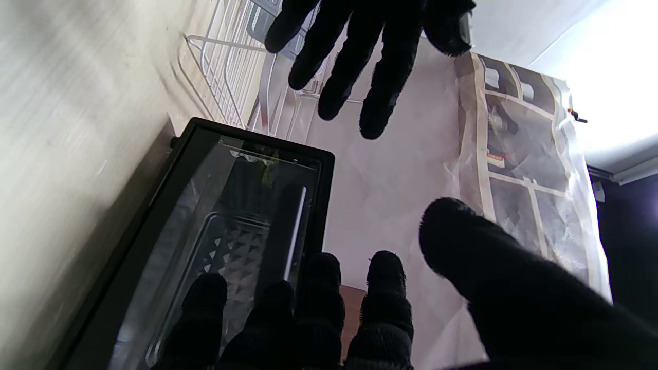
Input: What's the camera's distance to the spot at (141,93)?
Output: Approx. 244 mm
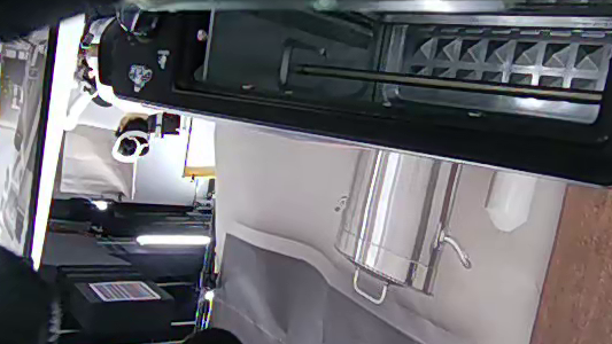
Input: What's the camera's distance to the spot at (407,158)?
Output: Approx. 748 mm
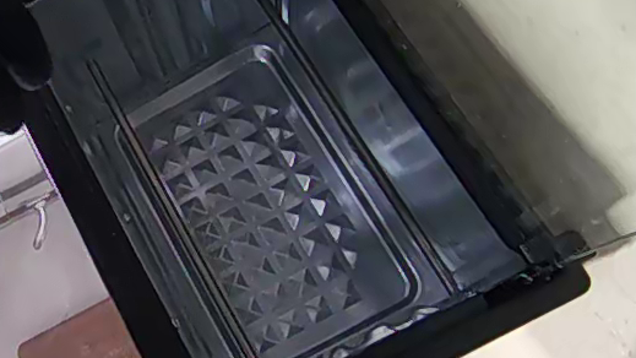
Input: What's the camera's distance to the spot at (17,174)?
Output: Approx. 705 mm
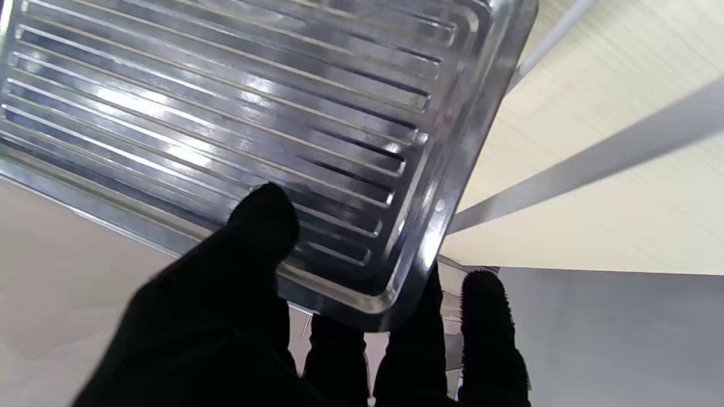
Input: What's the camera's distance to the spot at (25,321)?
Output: Approx. 403 mm
